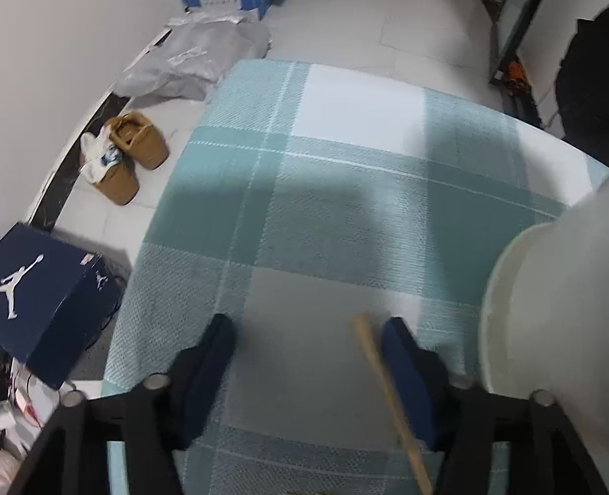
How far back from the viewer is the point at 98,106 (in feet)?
2.066

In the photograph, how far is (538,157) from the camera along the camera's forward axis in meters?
0.153

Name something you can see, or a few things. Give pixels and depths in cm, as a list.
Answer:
- loose chopstick [385, 385]: 11.0 cm

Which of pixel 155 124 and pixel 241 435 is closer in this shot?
pixel 241 435

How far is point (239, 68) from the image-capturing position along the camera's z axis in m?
0.171

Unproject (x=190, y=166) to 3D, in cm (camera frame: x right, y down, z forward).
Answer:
(-5.9, -4.2, 14.5)

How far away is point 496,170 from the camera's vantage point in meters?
0.146

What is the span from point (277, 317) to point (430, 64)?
1.014 metres

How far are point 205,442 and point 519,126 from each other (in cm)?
25.8

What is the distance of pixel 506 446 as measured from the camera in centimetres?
9.7

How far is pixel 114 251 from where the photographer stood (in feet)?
1.863

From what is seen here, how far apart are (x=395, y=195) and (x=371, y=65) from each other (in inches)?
33.07

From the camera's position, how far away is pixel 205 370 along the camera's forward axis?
0.274 ft

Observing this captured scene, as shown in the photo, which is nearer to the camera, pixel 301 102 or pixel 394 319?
pixel 394 319

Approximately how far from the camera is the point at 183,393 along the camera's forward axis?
0.070 m

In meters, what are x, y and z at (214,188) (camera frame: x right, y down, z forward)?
(-0.043, -0.028, 0.140)

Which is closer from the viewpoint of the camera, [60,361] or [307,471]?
[307,471]

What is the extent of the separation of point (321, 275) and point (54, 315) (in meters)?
0.450
